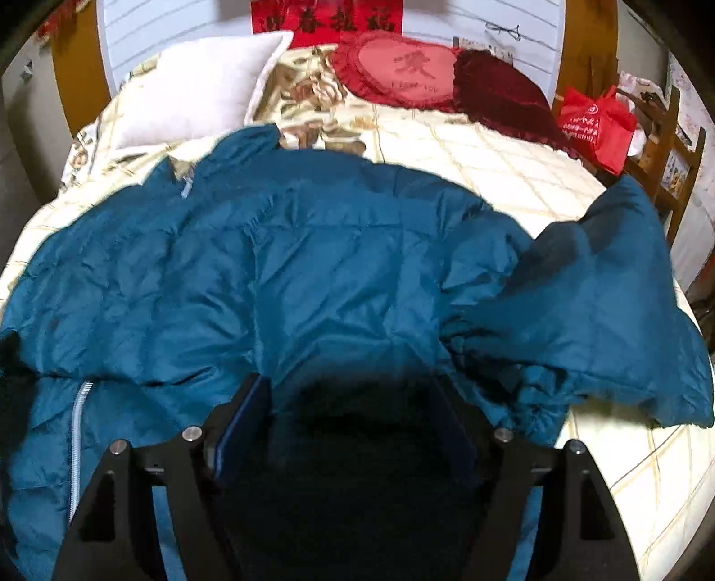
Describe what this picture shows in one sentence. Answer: A blue padded jacket is spread out on a bed with a cream quilted cover, with pillows and cushions behind it and a black gripper in the foreground.
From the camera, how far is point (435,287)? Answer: Around 14.1 cm.
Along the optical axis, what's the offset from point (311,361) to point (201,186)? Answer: by 10.7 cm
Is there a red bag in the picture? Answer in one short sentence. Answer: Yes, there is a red bag by the wooden chair on the right.
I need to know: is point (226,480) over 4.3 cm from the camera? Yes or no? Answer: Yes.
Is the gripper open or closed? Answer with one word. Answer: Open
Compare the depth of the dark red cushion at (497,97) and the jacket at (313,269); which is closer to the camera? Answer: The jacket is closest.
